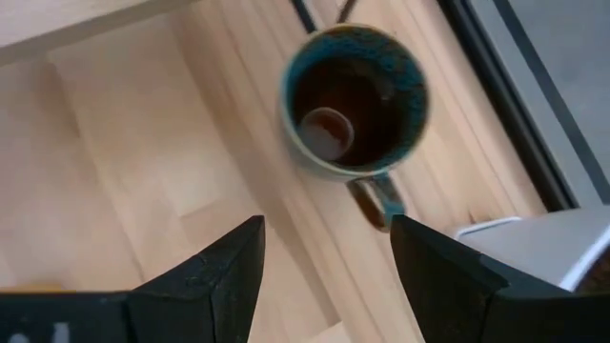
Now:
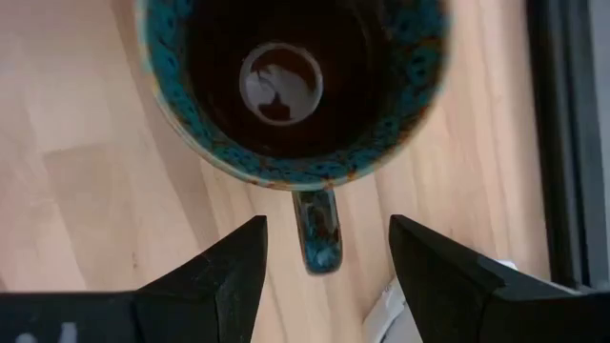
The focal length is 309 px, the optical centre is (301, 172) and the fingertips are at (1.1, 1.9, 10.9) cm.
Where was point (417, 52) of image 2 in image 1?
[412, 94]
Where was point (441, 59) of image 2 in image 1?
[426, 93]
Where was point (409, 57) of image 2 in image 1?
[408, 97]
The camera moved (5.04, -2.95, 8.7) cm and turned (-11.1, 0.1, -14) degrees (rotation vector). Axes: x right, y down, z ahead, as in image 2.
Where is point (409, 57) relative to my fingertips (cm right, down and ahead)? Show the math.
Same point in image 1: (408, 97)
Lens distortion: small, but there's too little parallax to triangulate reliably
Depth by eye ≈ 11.8 cm
Right of the camera = (x - centre x) × depth / focal length = (409 - 301) × 11.8 / 309 = 4.1 cm
Down from the camera = (y - centre y) × depth / focal length = (57 - 172) × 11.8 / 309 = -4.4 cm
From the fingertips = (right, down, depth) - fingertips = (4.1, -4.4, 11.8) - (1.1, 1.9, 10.9) = (3.0, -6.3, 0.9) cm
If I closed now, would that point be between the fingertips? no
